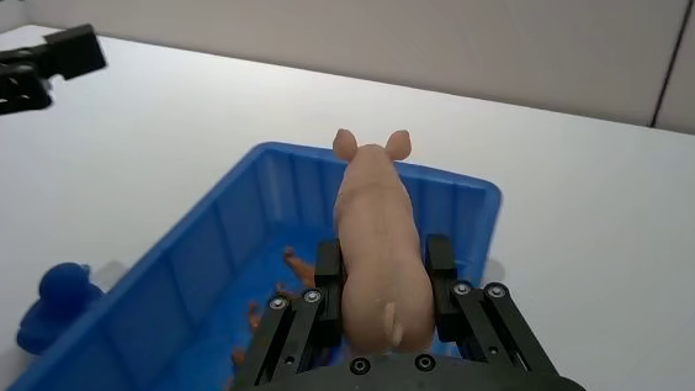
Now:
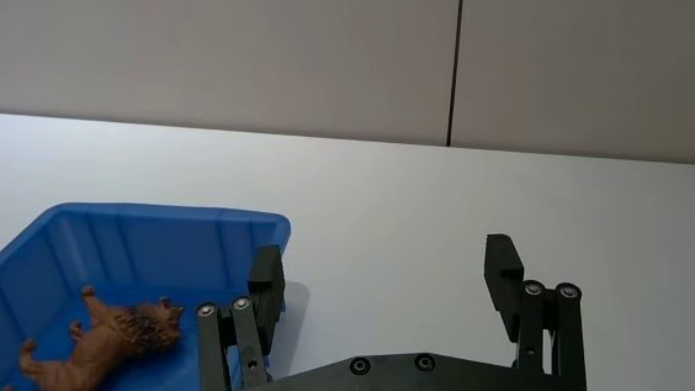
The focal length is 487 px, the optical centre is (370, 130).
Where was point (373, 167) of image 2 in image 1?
[566, 141]
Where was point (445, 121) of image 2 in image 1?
[654, 99]
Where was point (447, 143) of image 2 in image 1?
[653, 123]
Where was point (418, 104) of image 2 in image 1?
[625, 76]
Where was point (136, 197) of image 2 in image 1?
[319, 143]
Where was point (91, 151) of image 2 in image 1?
[277, 93]
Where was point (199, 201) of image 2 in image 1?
hidden
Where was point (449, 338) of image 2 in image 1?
[673, 354]
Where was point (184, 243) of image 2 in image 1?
hidden
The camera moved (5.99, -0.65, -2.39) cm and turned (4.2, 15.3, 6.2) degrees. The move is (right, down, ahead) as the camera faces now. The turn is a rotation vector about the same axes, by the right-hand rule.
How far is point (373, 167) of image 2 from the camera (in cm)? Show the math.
Same point in image 1: (566, 141)
Lens distortion: small
Without the rotation = (566, 141) rotated by (-4.2, -15.3, -6.2) degrees = (429, 162)
Parallax in x = 429 − 373 = 56 px
Pixels from centre = 429 − 370 = 59 px
Depth = (focal length × move right − pixels from centre × move ahead) / parallax = (487 × 5.99 − 59 × (-2.39)) / 56 = (2917.13 − (-141.01)) / 56 = 3058.14 / 56 = 54.6 cm
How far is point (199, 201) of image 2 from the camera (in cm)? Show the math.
Same point in image 1: hidden, so can't triangulate
Depth ≈ 48.0 cm
